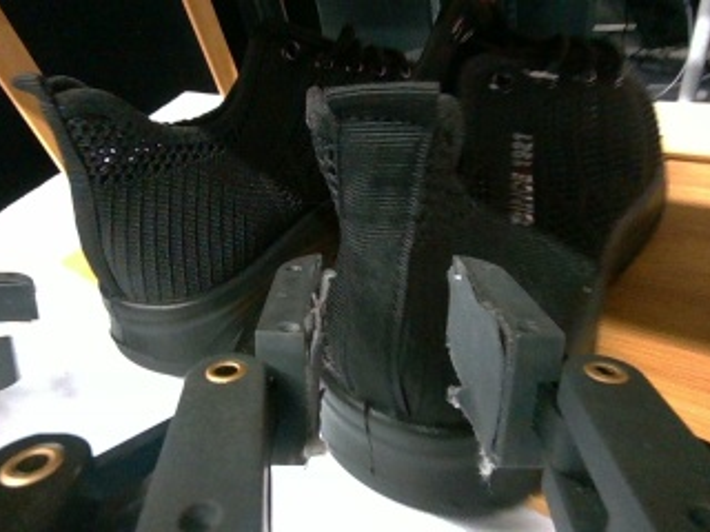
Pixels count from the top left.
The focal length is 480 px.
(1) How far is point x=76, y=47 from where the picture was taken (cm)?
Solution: 68.4 cm
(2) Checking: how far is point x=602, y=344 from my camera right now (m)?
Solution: 0.187 m
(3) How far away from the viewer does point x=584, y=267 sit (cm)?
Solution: 15.5 cm
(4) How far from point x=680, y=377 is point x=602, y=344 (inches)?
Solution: 1.0 in
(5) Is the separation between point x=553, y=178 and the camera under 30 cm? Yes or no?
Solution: yes
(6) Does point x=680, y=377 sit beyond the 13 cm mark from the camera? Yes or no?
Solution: yes
